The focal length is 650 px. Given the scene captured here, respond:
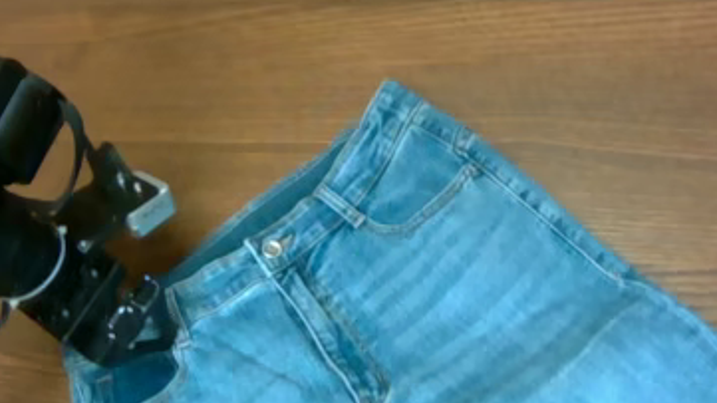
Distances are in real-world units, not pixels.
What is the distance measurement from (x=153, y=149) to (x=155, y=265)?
118 mm

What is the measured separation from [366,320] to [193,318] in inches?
5.44

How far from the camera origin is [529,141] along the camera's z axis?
54.3 centimetres

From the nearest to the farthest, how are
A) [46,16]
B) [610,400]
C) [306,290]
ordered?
1. [610,400]
2. [306,290]
3. [46,16]

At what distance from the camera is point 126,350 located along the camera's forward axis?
1.465ft

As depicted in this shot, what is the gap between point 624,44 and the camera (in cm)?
56.4

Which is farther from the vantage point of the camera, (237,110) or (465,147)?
(237,110)

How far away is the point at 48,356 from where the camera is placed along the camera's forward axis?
54.6 centimetres

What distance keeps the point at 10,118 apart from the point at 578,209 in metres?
0.41

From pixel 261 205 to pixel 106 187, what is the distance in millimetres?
140

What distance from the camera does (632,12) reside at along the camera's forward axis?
22.67 inches

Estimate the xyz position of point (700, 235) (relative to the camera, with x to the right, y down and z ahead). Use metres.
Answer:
(0.257, 0.026, 0.484)

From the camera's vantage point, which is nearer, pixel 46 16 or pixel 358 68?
pixel 358 68

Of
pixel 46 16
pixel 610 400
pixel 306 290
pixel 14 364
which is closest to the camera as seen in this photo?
pixel 610 400

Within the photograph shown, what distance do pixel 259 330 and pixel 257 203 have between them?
11.8cm

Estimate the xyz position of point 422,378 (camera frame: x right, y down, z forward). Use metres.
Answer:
(0.045, 0.127, 0.456)

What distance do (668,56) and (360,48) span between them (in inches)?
10.63

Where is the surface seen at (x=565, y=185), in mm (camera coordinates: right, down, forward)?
(167, -12, 522)

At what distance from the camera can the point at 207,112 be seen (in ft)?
2.04

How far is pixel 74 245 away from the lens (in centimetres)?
42.9

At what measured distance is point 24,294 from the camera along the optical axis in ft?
1.32

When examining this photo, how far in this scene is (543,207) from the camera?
503 mm

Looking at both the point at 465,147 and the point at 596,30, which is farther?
the point at 596,30
